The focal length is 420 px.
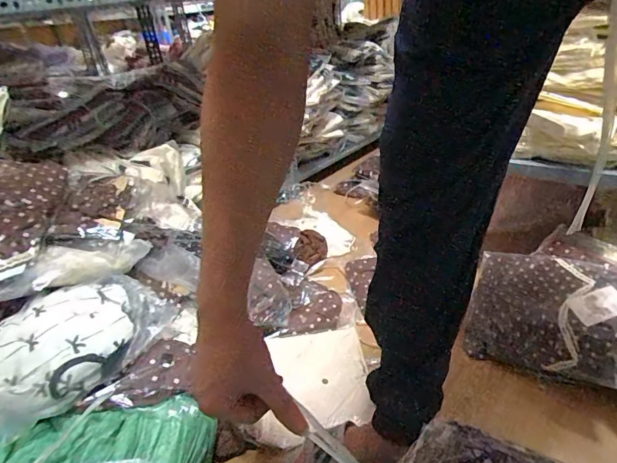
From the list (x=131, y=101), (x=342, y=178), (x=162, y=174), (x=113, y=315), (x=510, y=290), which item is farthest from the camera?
(x=342, y=178)

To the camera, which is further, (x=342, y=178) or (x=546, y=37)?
(x=342, y=178)

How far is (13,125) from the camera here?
114.0 cm

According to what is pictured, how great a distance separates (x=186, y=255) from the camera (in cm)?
78.8

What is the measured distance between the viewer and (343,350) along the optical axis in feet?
2.855

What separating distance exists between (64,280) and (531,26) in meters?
0.705

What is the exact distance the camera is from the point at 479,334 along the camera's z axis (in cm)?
83.7

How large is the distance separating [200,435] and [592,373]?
24.42 inches

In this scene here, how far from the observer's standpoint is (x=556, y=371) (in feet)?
2.307

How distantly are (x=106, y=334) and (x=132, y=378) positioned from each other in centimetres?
7.2

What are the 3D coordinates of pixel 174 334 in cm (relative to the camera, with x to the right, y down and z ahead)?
(-20.7, 16.1, 68.9)

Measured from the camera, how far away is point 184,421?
605mm

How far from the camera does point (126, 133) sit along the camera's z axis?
55.18 inches

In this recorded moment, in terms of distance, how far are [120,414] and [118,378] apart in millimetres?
52

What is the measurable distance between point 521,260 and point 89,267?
2.666 ft

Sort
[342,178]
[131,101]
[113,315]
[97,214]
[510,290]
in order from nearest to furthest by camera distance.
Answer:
[113,315] < [97,214] < [510,290] < [131,101] < [342,178]

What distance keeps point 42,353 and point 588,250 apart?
0.975 meters

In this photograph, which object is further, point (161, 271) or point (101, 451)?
point (161, 271)

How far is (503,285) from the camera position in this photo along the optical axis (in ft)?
2.786

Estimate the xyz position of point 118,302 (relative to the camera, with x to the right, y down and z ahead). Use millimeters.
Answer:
(-280, 105, 660)

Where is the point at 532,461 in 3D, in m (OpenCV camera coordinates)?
(0.214, 0.220, 0.391)

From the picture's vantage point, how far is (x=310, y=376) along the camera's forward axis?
2.652 feet

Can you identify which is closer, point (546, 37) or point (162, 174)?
point (546, 37)
